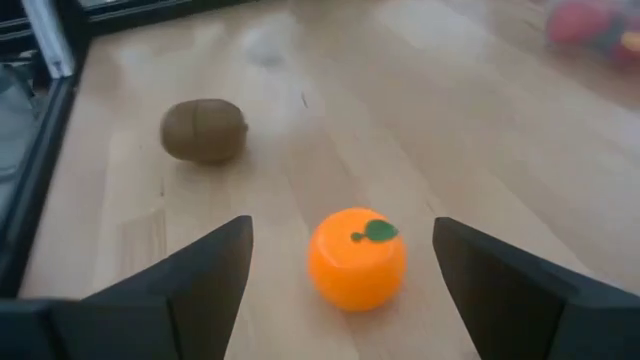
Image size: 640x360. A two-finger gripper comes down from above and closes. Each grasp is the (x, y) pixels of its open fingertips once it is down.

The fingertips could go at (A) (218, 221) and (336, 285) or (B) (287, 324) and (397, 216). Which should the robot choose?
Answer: B

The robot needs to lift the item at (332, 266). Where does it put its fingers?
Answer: [[293, 271], [422, 272]]

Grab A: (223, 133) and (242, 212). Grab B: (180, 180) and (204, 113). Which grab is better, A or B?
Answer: B

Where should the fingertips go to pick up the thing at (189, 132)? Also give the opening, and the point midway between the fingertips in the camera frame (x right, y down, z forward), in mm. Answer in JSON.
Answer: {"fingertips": [[158, 153], [260, 131]], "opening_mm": 84, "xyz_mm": [-88, -27, 263]}

